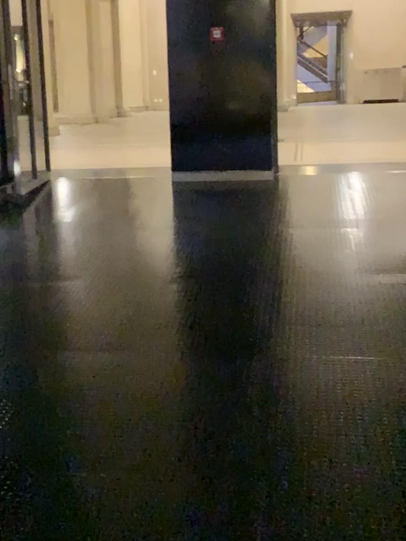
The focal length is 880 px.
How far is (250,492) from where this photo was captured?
3051 mm

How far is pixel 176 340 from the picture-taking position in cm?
432

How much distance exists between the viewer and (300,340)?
422cm

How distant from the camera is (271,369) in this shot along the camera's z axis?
3988 millimetres

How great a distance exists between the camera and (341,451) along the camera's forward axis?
3270mm

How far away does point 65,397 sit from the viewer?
3.78m

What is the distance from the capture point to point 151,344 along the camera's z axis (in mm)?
4279

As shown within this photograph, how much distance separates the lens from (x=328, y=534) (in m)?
2.80
